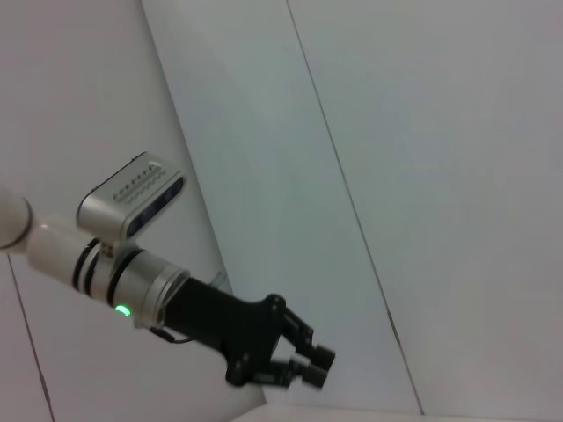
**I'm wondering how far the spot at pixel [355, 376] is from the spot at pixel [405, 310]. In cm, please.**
approximately 17.8 cm

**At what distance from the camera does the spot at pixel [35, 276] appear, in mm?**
approximately 896 mm

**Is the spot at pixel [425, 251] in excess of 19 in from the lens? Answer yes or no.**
yes

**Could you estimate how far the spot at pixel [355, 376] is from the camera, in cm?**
approximately 86.5 cm

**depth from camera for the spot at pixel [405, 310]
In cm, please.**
approximately 75.3 cm

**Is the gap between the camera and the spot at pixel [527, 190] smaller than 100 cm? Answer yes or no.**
yes

